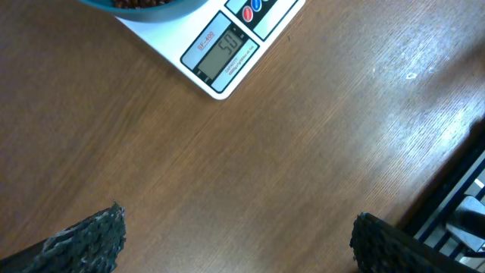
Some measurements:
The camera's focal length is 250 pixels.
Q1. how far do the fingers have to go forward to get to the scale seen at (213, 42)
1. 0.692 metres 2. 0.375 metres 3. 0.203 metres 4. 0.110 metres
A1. 3.

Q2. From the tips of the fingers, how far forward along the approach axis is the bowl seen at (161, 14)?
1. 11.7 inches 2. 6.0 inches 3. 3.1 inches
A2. 2.

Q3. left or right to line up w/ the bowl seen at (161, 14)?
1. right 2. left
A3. 2.

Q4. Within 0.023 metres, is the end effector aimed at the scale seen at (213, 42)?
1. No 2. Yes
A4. 1.

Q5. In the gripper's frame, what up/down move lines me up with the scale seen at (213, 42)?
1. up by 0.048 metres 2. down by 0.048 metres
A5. 1.

